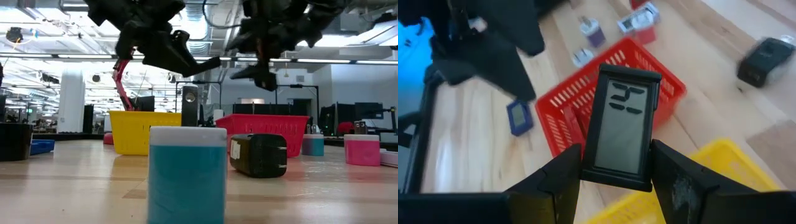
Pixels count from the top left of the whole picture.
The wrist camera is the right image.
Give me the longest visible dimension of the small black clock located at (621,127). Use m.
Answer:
Roughly 0.061 metres at its longest.
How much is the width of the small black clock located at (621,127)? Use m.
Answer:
Probably around 0.032 metres.
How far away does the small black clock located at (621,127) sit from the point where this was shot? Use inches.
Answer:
It's about 4.1 inches away.
